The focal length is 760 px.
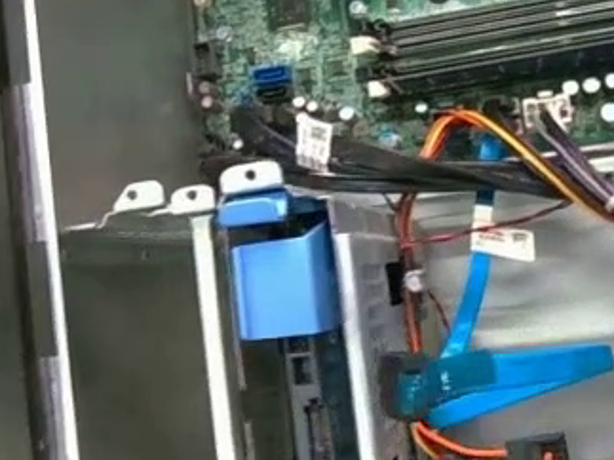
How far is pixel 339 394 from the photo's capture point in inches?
8.43

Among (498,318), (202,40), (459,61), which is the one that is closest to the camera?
(459,61)

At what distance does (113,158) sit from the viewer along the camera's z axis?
0.270m

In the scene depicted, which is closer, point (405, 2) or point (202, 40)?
point (405, 2)

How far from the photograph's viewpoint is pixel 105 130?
0.266m

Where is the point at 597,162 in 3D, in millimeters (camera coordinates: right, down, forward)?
(127, -30, 317)

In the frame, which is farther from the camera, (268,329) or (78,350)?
(78,350)

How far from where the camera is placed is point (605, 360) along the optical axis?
20.7 centimetres

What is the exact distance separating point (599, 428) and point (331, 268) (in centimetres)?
18.4

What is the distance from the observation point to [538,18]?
31.5cm

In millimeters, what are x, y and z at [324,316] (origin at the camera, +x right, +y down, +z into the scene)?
(5, 24, 209)

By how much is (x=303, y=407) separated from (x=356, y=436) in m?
0.018

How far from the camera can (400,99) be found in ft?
1.117

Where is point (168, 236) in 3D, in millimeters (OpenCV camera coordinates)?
(-53, 3, 305)

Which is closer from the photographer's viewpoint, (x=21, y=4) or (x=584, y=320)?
(x=21, y=4)

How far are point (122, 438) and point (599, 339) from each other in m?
0.205

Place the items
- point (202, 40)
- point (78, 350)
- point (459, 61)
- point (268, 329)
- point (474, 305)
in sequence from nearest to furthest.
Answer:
point (268, 329)
point (78, 350)
point (474, 305)
point (459, 61)
point (202, 40)

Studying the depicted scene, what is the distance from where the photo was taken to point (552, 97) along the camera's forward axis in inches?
11.78

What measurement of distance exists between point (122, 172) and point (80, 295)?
0.166 feet

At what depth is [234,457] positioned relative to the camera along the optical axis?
0.702 ft

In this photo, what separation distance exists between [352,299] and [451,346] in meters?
0.082

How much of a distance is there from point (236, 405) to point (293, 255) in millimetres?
46

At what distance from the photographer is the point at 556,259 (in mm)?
336
